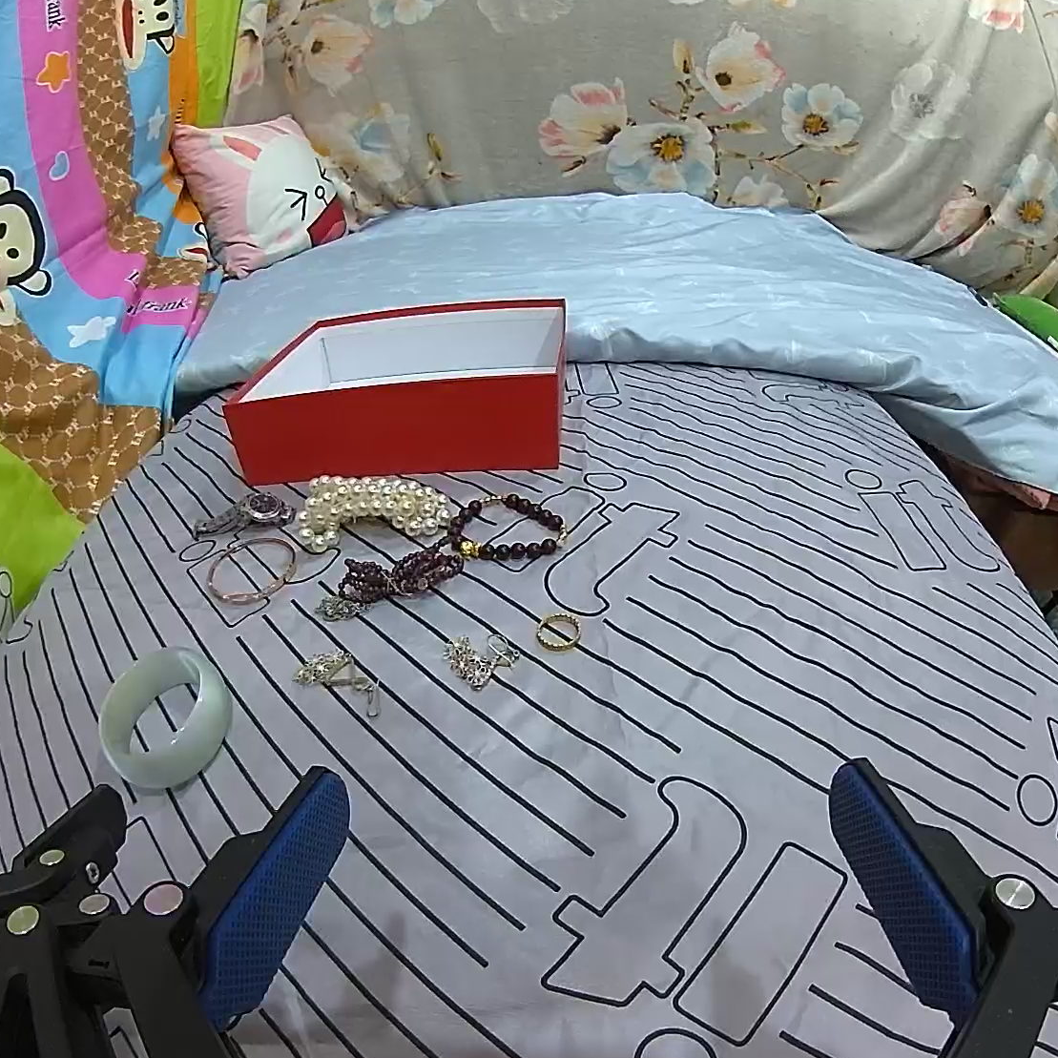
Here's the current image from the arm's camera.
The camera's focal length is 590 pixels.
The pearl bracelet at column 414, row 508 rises 0.027m from the bed.
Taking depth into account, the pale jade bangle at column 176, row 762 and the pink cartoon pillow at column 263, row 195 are 1.043m apart.
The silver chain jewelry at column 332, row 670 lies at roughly 0.255m from the camera.
